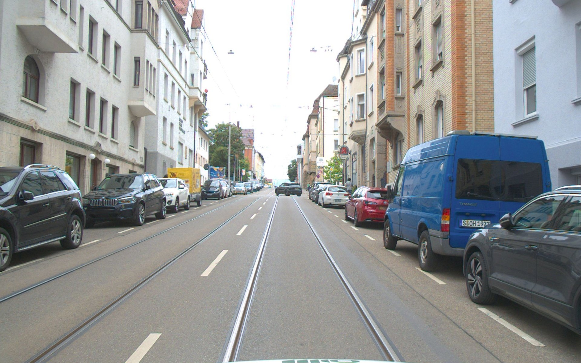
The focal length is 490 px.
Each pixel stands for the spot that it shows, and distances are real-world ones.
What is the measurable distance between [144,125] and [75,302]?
26.3m

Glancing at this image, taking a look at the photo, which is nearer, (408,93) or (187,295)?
(187,295)

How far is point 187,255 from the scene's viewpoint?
9842 mm

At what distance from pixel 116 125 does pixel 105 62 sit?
10.8 ft

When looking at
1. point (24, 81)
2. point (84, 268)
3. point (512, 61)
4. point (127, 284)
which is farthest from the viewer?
point (24, 81)

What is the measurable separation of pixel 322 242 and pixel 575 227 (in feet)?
26.7

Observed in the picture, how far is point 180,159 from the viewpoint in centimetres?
4312

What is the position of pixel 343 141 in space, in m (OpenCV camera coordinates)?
(4.87, -3.51, 48.84)

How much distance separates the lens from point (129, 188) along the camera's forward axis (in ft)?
62.3

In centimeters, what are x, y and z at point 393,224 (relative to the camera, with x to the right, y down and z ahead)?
(231, 103, 1143)

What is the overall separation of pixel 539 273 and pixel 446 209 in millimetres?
2977

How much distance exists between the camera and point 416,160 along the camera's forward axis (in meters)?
10.1

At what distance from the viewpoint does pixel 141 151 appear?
30.4 meters

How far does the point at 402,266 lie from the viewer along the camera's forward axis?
9169 mm

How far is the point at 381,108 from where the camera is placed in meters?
26.7

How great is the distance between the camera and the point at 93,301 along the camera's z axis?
615cm

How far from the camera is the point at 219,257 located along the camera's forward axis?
32.1ft

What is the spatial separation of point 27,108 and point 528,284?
55.2 feet

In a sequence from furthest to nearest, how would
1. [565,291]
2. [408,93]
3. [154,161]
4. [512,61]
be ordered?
[154,161] > [408,93] > [512,61] > [565,291]

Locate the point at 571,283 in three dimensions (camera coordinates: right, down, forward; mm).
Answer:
(2552, 923, 4519)

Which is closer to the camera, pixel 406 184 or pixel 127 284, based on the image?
pixel 127 284

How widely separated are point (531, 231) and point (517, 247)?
0.83 feet

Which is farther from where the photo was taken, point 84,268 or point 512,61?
point 512,61
